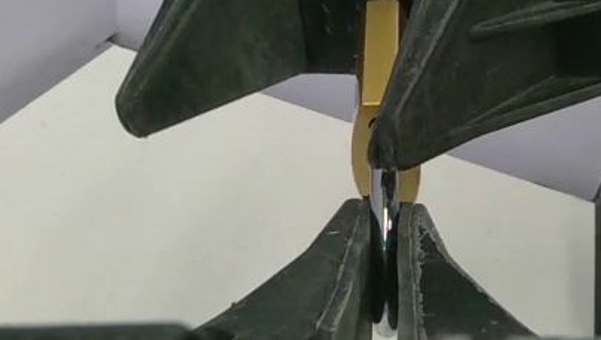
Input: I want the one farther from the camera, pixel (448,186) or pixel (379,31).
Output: pixel (448,186)
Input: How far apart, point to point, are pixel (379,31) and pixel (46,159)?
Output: 63.9 cm
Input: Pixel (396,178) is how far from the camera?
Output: 15.0 cm
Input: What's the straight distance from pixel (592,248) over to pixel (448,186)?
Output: 19.2 cm
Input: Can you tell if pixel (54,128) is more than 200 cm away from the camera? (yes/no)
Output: no
